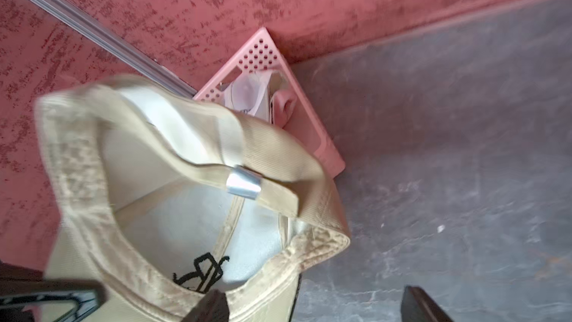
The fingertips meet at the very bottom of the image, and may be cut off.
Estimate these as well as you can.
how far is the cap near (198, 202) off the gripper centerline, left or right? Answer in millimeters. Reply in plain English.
Probably 106 millimetres to the left.

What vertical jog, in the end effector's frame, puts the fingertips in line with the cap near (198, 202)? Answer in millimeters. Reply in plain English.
Go 52 millimetres down.

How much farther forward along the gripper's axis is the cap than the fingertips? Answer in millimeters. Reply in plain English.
132 millimetres.

